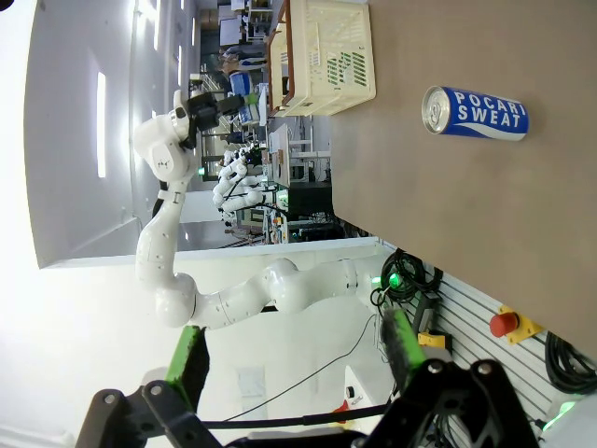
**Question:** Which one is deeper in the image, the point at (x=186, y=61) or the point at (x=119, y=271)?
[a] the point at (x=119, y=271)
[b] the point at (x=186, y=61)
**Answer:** b

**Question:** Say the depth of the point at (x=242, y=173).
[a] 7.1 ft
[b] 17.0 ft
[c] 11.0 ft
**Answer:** c

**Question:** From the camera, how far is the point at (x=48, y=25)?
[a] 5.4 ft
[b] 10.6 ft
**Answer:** a

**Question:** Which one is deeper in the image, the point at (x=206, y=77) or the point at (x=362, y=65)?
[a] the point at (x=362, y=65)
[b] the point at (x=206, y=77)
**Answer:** b

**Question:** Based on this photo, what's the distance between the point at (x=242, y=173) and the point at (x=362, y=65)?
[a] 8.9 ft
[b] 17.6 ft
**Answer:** a

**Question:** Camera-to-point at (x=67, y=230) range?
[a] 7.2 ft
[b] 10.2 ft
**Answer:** a

